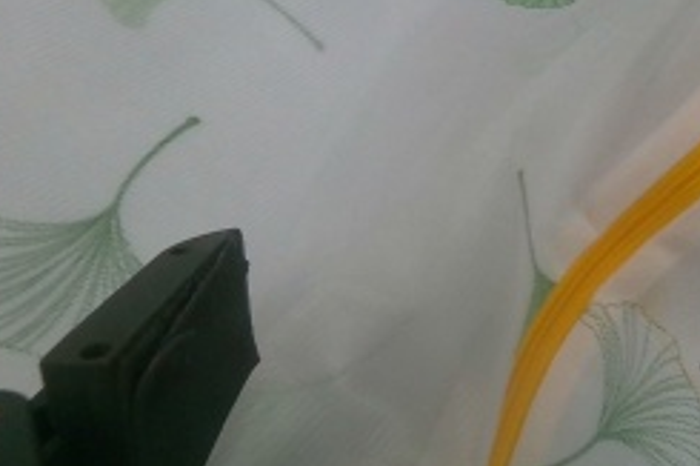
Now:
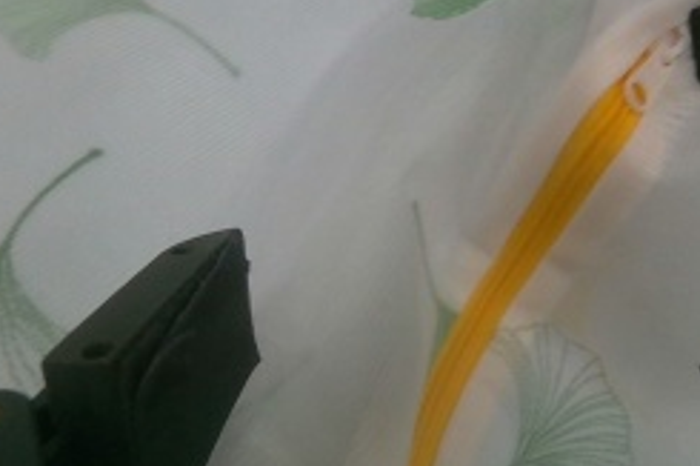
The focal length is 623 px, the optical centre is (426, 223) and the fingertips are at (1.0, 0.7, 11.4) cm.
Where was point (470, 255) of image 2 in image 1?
[576, 227]
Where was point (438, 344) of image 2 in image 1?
[533, 311]
